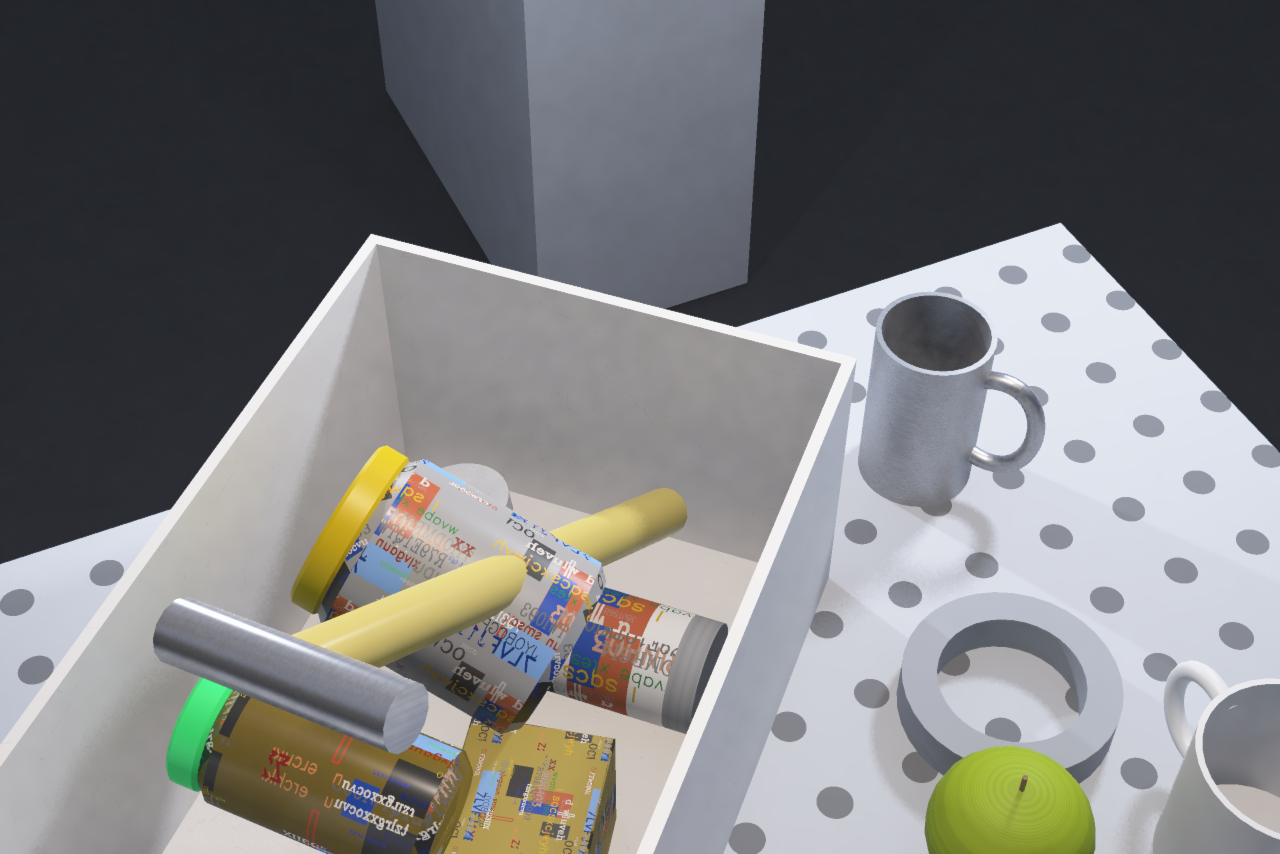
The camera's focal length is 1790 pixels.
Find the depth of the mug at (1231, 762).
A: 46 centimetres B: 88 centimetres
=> B
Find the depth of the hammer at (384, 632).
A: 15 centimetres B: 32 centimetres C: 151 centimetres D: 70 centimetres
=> D
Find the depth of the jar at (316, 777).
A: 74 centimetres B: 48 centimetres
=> A
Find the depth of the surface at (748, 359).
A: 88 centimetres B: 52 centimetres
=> A
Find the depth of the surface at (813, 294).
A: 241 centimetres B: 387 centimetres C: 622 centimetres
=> A
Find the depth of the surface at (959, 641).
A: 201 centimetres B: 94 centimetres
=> B
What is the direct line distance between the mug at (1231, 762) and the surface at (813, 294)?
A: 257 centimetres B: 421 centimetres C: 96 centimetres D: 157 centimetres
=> D
